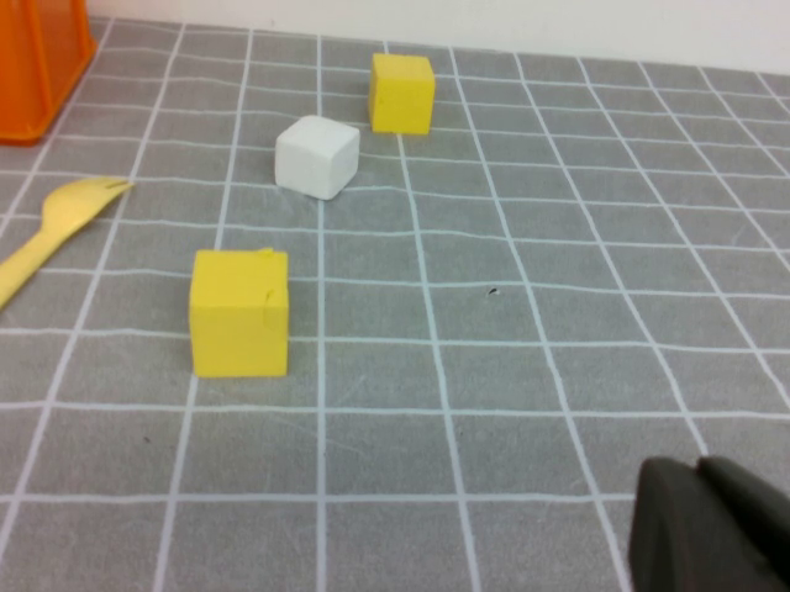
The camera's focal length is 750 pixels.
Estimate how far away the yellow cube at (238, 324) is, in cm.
28.4
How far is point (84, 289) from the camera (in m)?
0.312
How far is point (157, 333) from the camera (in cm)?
29.6
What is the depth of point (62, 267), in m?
0.320
